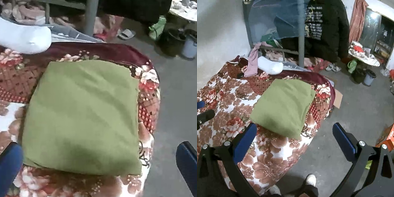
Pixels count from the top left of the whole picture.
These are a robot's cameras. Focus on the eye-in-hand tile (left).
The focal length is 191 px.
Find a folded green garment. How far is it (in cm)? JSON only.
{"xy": [83, 116], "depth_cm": 54.1}
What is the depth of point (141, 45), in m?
2.20
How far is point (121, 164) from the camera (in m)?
0.49
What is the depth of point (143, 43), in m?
2.25
